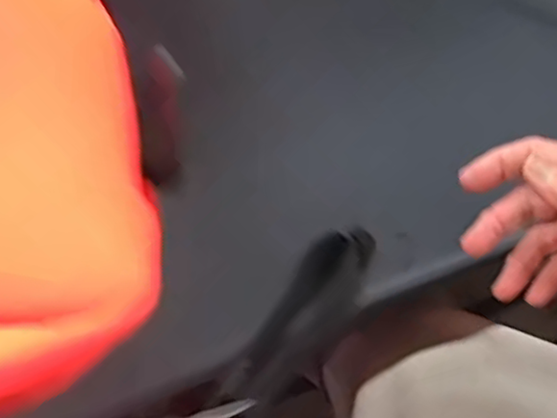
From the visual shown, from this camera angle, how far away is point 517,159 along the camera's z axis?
37.4cm

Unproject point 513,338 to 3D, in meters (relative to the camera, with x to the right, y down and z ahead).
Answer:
(0.193, 0.106, 0.542)

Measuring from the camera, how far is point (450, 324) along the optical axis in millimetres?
543

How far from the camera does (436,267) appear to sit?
0.47 meters

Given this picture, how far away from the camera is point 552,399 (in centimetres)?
52.1

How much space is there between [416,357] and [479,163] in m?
0.20

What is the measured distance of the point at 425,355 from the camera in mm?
528

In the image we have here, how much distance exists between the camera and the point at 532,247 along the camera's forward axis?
38.6 centimetres

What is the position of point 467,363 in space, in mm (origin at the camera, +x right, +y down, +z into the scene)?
(150, 122, 527)

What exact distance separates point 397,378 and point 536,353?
0.405 feet

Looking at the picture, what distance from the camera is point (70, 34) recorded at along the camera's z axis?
253mm

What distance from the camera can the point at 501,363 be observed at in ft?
1.74

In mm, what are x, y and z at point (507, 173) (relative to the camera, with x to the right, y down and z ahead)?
(132, -20, 379)

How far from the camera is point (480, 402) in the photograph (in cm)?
51.0
